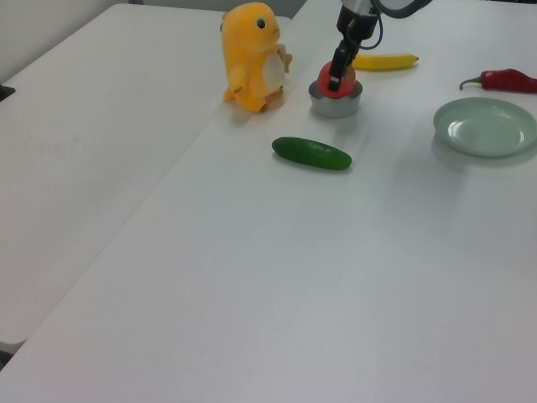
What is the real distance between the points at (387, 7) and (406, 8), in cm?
3.1
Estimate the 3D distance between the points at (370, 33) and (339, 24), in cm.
6.2
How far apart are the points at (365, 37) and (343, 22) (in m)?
0.05
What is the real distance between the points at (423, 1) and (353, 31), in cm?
20.3
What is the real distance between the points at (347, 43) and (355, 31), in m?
0.03
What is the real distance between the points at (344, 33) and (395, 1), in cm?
19.5
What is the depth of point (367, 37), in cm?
121.2
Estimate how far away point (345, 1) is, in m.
1.18
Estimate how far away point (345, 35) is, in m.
1.21
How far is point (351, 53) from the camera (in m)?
1.24
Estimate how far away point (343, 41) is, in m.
1.22
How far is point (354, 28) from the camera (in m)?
1.19
